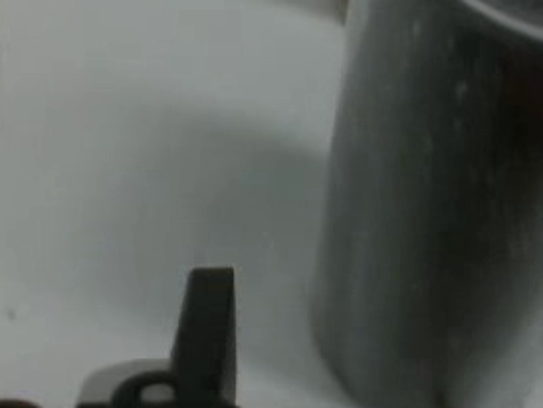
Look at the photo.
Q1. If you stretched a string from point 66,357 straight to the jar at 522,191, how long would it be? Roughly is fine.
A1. My estimate is 15 cm.

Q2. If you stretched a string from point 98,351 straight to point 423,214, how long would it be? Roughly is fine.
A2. My estimate is 12 cm.

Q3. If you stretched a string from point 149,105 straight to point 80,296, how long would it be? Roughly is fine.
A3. My estimate is 6 cm.

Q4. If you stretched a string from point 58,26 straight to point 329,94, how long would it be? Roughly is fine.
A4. My estimate is 8 cm.

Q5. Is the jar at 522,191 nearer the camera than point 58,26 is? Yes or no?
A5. Yes

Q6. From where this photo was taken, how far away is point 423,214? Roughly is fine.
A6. It's about 21 cm away.

